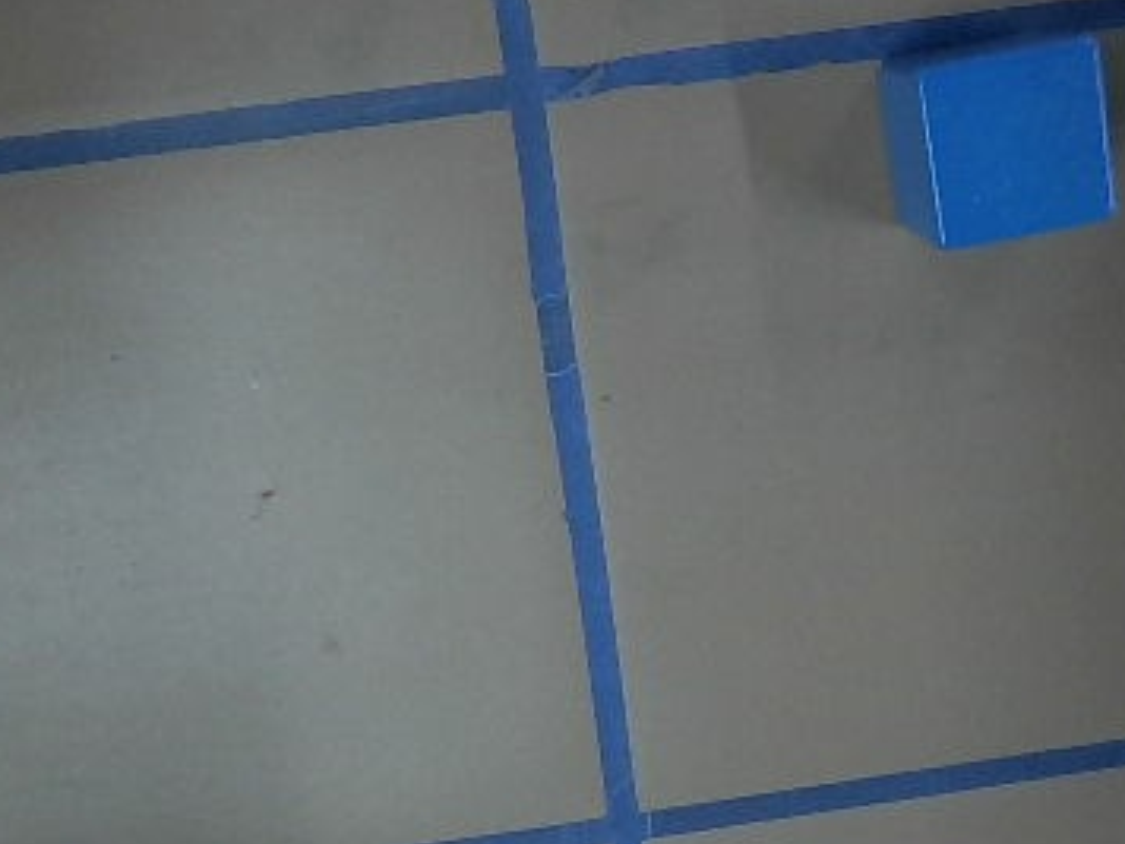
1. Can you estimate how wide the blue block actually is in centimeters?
6.1 cm
